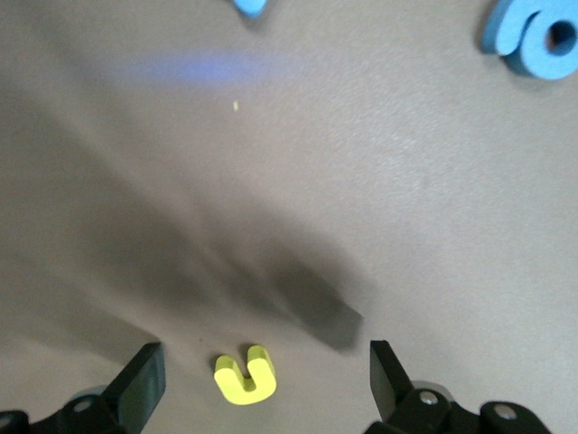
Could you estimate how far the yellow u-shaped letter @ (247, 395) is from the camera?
14.9 centimetres

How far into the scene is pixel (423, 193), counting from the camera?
13.0 centimetres

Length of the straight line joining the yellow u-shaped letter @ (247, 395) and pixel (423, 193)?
11.0 centimetres

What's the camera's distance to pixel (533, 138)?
12.7 centimetres

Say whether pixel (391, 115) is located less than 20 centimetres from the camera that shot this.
yes

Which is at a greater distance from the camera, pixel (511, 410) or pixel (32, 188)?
pixel (32, 188)

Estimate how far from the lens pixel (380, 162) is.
12.4 centimetres

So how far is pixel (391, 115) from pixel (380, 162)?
1.6 centimetres

